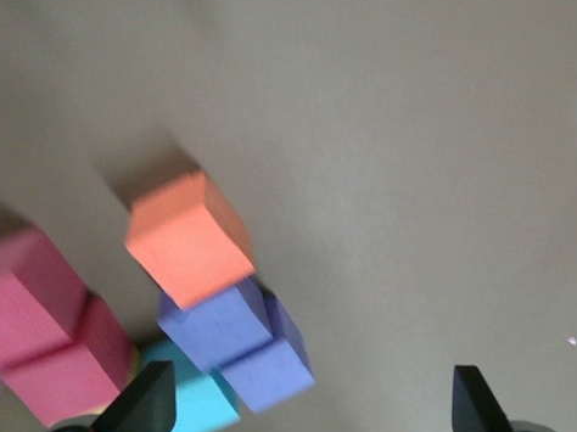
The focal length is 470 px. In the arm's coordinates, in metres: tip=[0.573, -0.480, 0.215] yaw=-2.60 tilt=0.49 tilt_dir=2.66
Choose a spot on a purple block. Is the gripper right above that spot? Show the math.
Purple block: at (225, 326)
Spot straight below the gripper: (249, 157)
Offset right in the picture ≈ -0.035 m
Offset up in the picture ≈ -0.107 m
Picture right, in the arm's axes = (cos(yaw), sin(yaw)) = (cos(-2.60), sin(-2.60)) = (-0.857, -0.516)
Picture up, in the arm's axes = (-sin(yaw), cos(yaw)) = (0.516, -0.857)
Move = offset right · picture right + offset up · picture up = -0.035 · (-0.857, -0.516) + (-0.107) · (0.516, -0.857) = (-0.025, 0.110) m
Goal = tip + move = (0.573, -0.480) + (-0.025, 0.110) = (0.548, -0.370) m
Length of the move = √((-0.025)² + 0.110²) = 0.113 m
Lined up (within 0.02 m)? 0.113 ≥ 0.02, so no
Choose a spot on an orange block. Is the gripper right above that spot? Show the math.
Orange block: at (188, 236)
Spot straight below the gripper: (249, 157)
Offset right in the picture ≈ -0.048 m
Offset up in the picture ≈ -0.024 m
Picture right, in the arm's axes = (cos(yaw), sin(yaw)) = (cos(-2.60), sin(-2.60)) = (-0.857, -0.516)
Picture up, in the arm's axes = (-sin(yaw), cos(yaw)) = (0.516, -0.857)
Move = offset right · picture right + offset up · picture up = -0.048 · (-0.857, -0.516) + (-0.024) · (0.516, -0.857) = (0.029, 0.045) m
Goal = tip + move = (0.573, -0.480) + (0.029, 0.045) = (0.602, -0.435) m
Length of the move = √(0.029² + 0.045²) = 0.054 m
Lined up (within 0.02 m)? 0.054 ≥ 0.02, so no
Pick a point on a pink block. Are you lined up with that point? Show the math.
Pink block: at (17, 296)
Spot straight below the gripper: (249, 157)
Offset right in the picture ≈ -0.157 m
Offset up in the picture ≈ -0.052 m
Picture right, in the arm's axes = (cos(yaw), sin(yaw)) = (cos(-2.60), sin(-2.60)) = (-0.857, -0.516)
Picture up, in the arm's axes = (-sin(yaw), cos(yaw)) = (0.516, -0.857)
Move = offset right · picture right + offset up · picture up = -0.157 · (-0.857, -0.516) + (-0.052) · (0.516, -0.857) = (0.108, 0.126) m
Goal = tip + move = (0.573, -0.480) + (0.108, 0.126) = (0.681, -0.354) m
Length of the move = √(0.108² + 0.126²) = 0.166 m
Lined up (within 0.02 m)? 0.166 ≥ 0.02, so no
